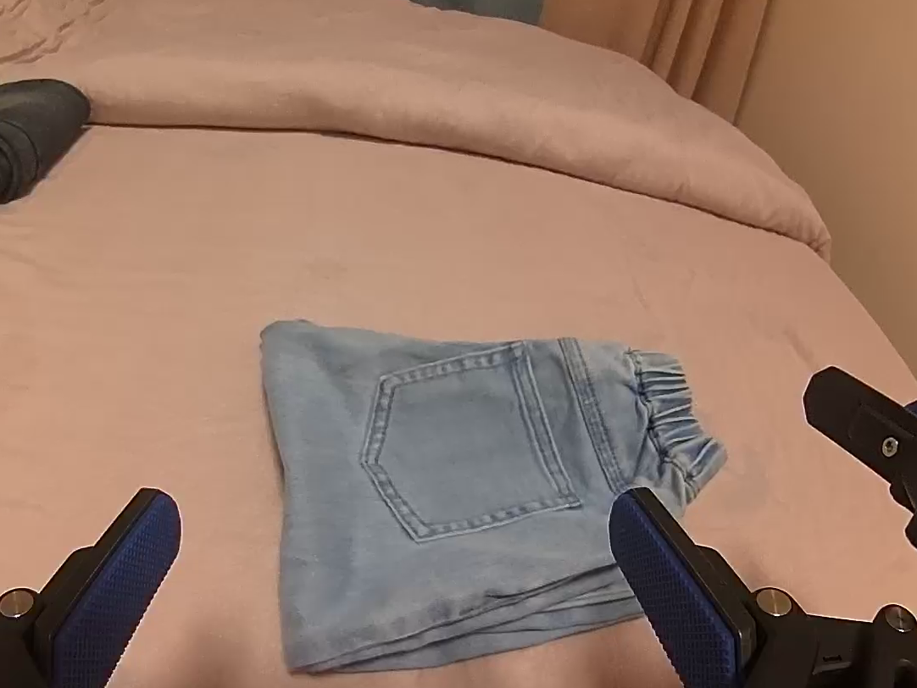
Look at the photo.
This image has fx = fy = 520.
Depth to the back pocket, please.
(A) 175mm
(B) 269mm
Answer:
B
Is the breadth of the back pocket smaller than 79mm?
(A) No
(B) Yes
Answer:
A
